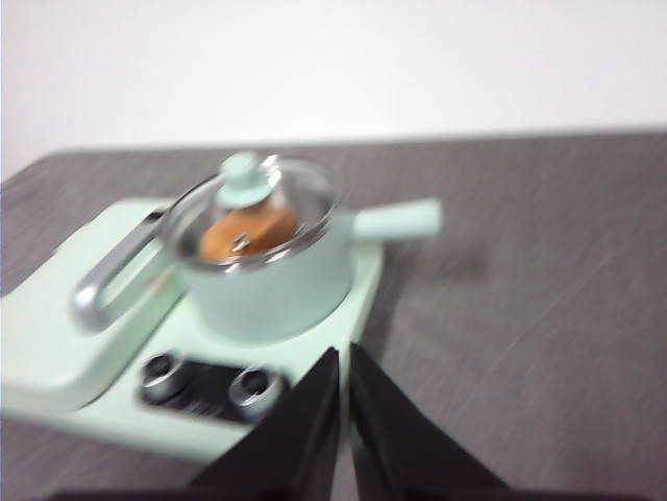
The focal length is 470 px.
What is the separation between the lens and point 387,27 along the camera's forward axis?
2.245 ft

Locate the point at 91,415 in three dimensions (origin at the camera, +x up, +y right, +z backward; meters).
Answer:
(-0.133, -0.199, -0.375)

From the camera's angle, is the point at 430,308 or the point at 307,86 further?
the point at 307,86

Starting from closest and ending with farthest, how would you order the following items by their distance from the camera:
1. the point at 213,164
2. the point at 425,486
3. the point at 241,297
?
the point at 425,486, the point at 241,297, the point at 213,164

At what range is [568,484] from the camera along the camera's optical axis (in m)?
0.33

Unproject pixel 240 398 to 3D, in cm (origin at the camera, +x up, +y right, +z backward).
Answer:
(-10.8, -7.4, -34.2)

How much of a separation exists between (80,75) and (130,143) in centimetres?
14.3

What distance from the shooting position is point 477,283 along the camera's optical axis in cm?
49.2

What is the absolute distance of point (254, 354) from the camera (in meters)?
0.39

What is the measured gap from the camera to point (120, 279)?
16.53 inches

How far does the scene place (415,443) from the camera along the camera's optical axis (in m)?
0.08

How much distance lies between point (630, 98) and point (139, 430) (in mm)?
714

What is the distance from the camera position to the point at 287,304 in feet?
1.24

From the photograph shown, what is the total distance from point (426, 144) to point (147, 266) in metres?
0.48

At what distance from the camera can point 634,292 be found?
1.469 feet

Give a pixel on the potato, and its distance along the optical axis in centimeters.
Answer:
(245, 233), 38.7 centimeters

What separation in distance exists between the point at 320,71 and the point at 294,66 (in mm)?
44

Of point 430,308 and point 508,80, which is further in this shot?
point 508,80
